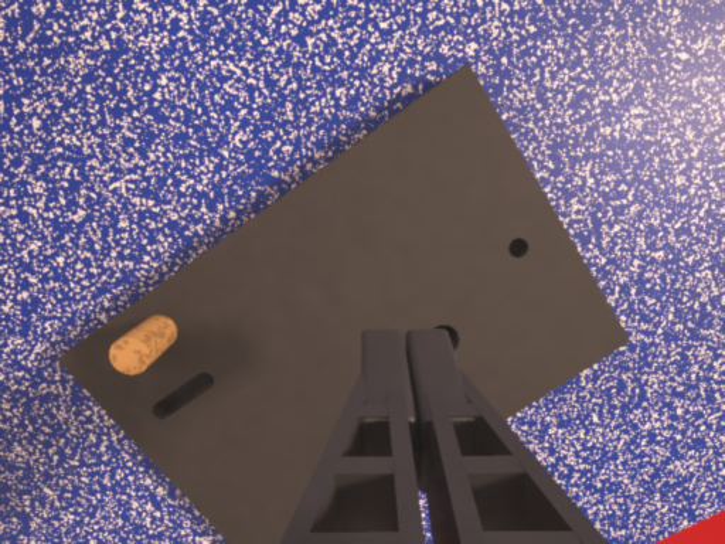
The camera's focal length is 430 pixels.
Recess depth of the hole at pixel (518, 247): 0.6 cm
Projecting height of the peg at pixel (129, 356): 2.4 cm
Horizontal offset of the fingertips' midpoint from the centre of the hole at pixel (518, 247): 5.6 cm
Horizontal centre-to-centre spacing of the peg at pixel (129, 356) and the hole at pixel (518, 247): 14.0 cm
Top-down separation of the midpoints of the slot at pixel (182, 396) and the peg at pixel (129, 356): 2.8 cm
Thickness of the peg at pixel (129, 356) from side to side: 1.3 cm
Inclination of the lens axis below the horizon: 78°
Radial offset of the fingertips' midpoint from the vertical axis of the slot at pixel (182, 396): 8.7 cm
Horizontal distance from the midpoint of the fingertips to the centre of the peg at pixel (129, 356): 8.6 cm
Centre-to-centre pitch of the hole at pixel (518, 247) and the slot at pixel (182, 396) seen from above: 14.2 cm
